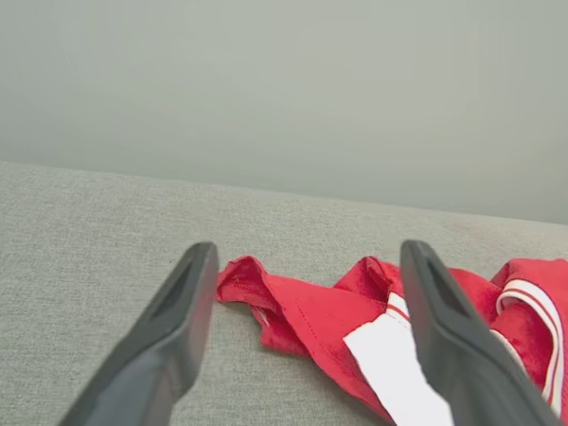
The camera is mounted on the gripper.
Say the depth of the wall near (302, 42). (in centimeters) That's 62.2 cm.
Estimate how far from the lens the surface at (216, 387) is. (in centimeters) 25.1 cm, roughly.
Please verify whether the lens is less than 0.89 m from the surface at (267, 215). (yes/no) Yes
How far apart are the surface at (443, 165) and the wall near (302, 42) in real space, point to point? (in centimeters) About 30.0 cm, straight-line.
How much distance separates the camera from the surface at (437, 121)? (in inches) Maybe 27.5 in.
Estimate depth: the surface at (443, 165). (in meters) Maybe 0.739 m.
